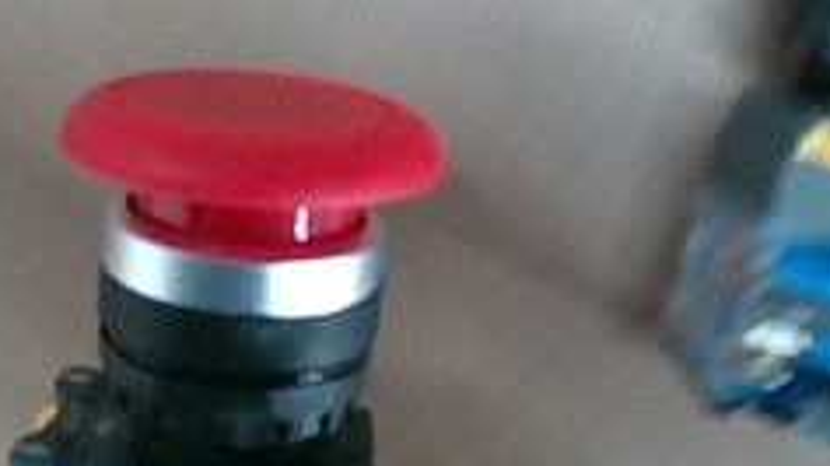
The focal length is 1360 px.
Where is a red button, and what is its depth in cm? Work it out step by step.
Pixel: (239, 145)
Endpoints: (66, 151), (440, 176)
Size in pixels = √((440 − 66)² + (176 − 151)²) = 375 px
Physical size ≈ 3.8 cm
Distance = focal length × physical size / size in pixels = 1360 × 3.8 / 375 = 13.8 cm
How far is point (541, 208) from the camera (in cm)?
20.1
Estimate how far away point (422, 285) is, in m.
0.203
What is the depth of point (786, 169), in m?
0.164
